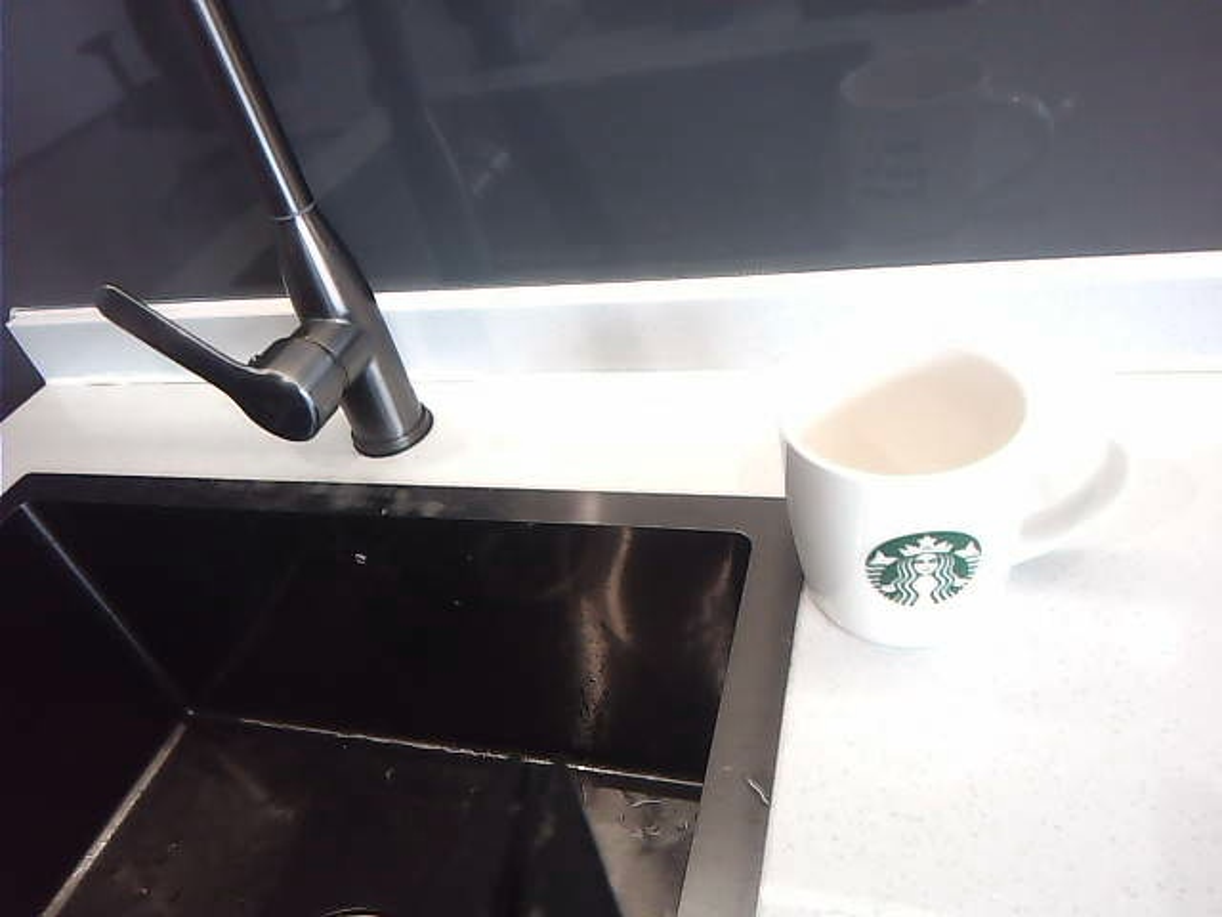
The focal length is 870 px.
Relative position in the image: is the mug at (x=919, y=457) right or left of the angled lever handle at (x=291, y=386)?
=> Right
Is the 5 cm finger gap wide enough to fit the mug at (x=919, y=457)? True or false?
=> False
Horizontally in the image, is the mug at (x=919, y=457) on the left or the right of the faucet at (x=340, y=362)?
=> Right
